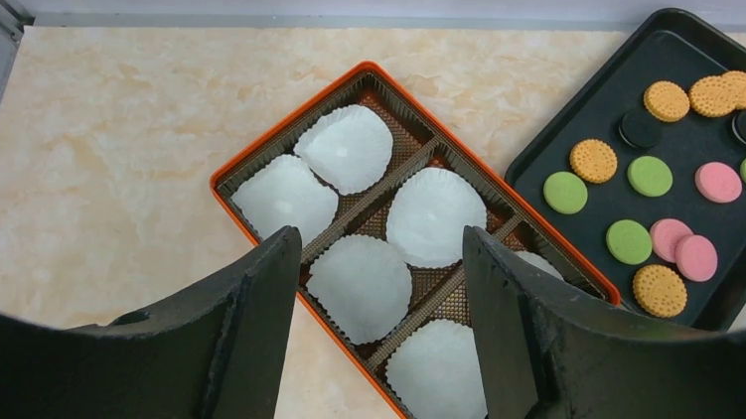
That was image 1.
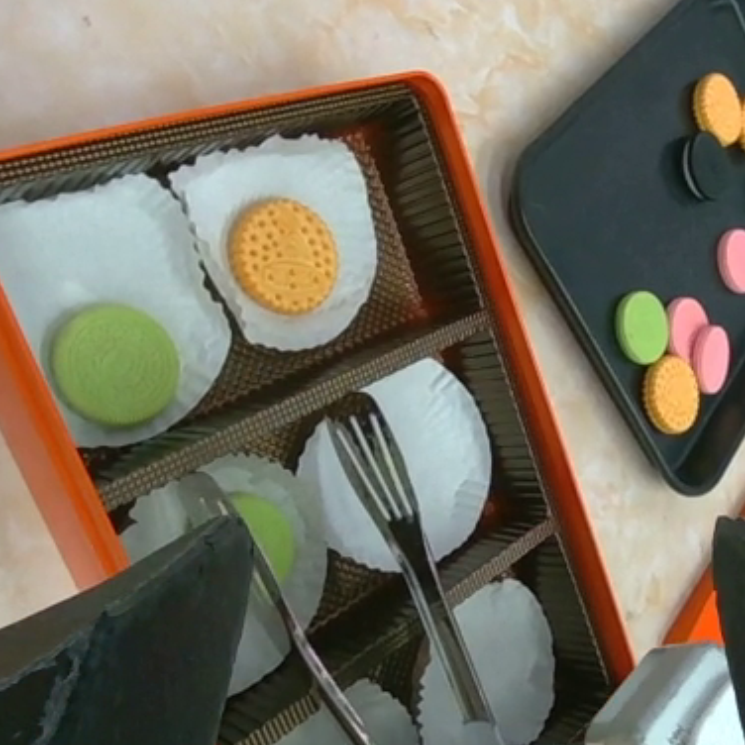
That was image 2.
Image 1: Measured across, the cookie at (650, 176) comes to 4.7cm.
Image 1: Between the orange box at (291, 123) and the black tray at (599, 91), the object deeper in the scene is the black tray.
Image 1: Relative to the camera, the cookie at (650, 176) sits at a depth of 44.8cm.
